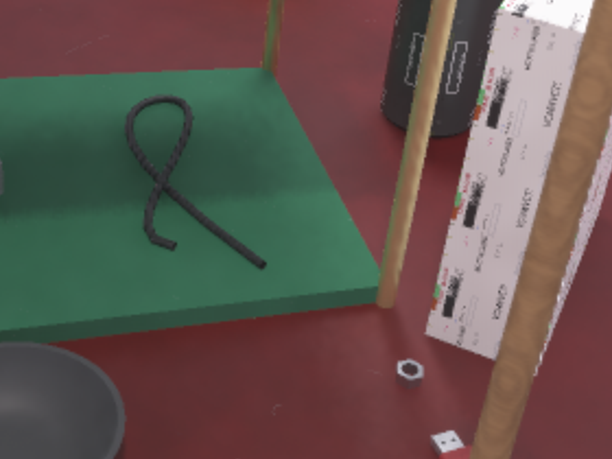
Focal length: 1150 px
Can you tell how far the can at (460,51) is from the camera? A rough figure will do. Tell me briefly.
The depth is 73 cm.
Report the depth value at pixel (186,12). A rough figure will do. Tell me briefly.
88 cm.
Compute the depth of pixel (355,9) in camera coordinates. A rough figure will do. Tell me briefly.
Its depth is about 92 cm.
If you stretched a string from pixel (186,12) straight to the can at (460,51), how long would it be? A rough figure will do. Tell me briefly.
I'd say 25 cm.
